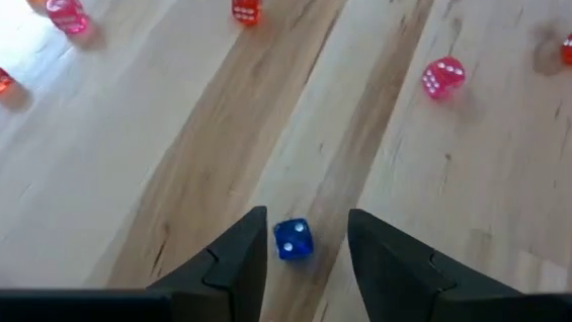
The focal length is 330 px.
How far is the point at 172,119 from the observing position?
0.514 ft

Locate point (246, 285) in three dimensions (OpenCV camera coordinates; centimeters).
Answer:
(-0.9, 2.8, 7.3)

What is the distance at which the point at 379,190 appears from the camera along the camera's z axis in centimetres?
14.6

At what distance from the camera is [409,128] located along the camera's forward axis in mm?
158

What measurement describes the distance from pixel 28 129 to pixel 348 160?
0.501 feet

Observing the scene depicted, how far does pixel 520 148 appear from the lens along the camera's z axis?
0.510ft

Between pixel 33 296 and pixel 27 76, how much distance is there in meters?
0.18

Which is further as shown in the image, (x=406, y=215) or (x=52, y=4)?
(x=52, y=4)

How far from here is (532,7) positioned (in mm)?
189

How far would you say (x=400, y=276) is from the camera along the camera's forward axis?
0.07 metres

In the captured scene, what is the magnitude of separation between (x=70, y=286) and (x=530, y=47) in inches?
9.82

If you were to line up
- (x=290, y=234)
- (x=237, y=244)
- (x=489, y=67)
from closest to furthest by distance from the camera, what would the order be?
1. (x=237, y=244)
2. (x=290, y=234)
3. (x=489, y=67)

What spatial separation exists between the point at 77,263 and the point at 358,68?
0.518 ft

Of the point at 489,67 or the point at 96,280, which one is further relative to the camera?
the point at 489,67

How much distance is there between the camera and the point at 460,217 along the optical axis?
14.2 centimetres

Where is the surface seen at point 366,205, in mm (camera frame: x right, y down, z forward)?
(35, 19, 143)

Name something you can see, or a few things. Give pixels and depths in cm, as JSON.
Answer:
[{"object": "blue die", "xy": [292, 238], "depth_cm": 12.5}]

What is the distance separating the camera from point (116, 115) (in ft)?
0.51
